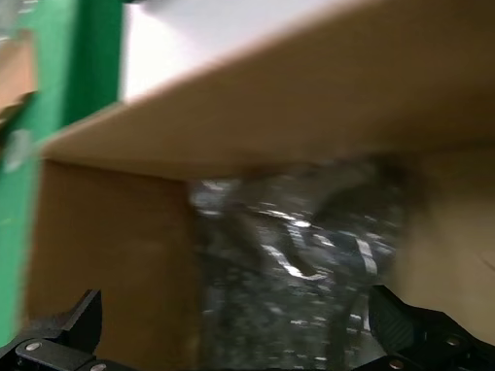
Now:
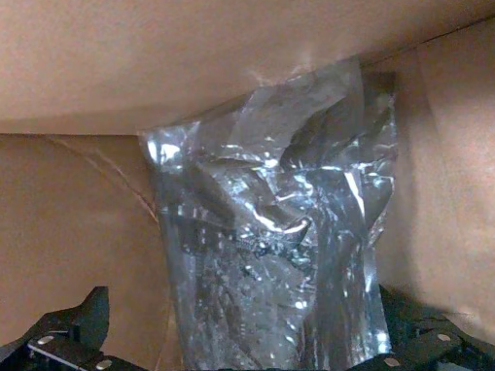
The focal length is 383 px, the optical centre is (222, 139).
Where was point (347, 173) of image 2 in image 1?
[359, 239]
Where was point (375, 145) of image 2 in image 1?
[385, 222]
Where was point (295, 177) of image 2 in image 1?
[317, 236]
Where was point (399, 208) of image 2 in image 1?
[397, 273]
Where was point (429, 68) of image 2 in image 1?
[430, 171]
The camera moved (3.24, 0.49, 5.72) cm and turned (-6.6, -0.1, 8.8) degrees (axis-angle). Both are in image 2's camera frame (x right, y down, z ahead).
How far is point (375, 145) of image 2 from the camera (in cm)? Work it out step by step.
In image 1: (385, 222)
Lens distortion: small
Without the rotation = (385, 222) rotated by (6.6, 0.1, -8.8) degrees = (391, 152)
Parallax in x = 391 - 375 = 16 px
Pixels from centre = 391 - 222 = 169 px
Depth = (focal length * move right - pixels from centre * move ahead) / parallax = (383 * 3.24 - 169 * 5.72) / 16 = (1240.92 - 966.68) / 16 = 274.24 / 16 = 17.1 cm
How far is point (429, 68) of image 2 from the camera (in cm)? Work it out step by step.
In image 1: (430, 171)
Lens distortion: small
Without the rotation = (430, 171) rotated by (6.6, 0.1, -8.8) degrees = (430, 95)
Parallax in y = 95 - 68 = 27 px
Pixels from centre = 95 - 139 = -44 px
Depth = (focal length * move down - pixels from centre * move ahead) / parallax = (383 * 0.49 - (-44) * 5.72) / 27 = (187.67 - (-251.68)) / 27 = 439.35 / 27 = 16.3 cm
